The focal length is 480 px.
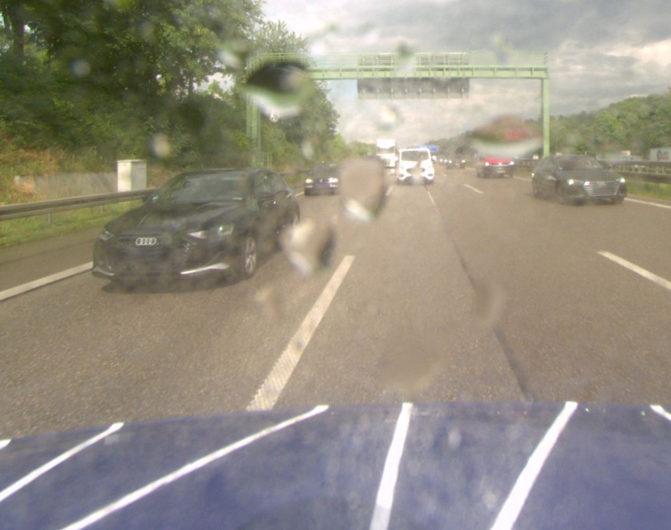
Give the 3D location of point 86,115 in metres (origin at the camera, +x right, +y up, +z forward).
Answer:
(-10.37, 6.42, 21.54)

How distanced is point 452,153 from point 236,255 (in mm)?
52078

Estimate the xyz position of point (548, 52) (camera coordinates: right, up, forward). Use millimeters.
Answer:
(14555, 14201, 29258)

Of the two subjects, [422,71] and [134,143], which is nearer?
[134,143]

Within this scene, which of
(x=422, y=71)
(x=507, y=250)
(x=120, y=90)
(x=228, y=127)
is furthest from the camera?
(x=228, y=127)

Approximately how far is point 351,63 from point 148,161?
16.0 m

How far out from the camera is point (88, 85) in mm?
24233

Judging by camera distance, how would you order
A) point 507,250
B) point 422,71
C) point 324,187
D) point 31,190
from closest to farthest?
point 507,250, point 31,190, point 324,187, point 422,71

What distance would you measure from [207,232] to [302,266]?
2.14 metres

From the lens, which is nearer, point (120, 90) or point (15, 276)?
point (15, 276)

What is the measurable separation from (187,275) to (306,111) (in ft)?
195

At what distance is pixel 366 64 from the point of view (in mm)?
32382

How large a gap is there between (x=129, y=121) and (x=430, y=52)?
19.0 meters

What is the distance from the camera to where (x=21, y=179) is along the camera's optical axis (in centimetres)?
1622

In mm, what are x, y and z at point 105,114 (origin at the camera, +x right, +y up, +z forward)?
(-10238, 6878, 22786)

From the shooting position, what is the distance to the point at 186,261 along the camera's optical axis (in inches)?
231

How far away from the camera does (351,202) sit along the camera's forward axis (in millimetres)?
17924

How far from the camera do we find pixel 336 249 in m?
8.97

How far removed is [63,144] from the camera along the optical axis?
1936cm

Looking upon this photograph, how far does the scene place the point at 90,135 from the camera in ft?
68.2

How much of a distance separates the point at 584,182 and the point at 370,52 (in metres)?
22.5

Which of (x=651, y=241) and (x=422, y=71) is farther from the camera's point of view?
(x=422, y=71)

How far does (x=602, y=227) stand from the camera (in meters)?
9.78
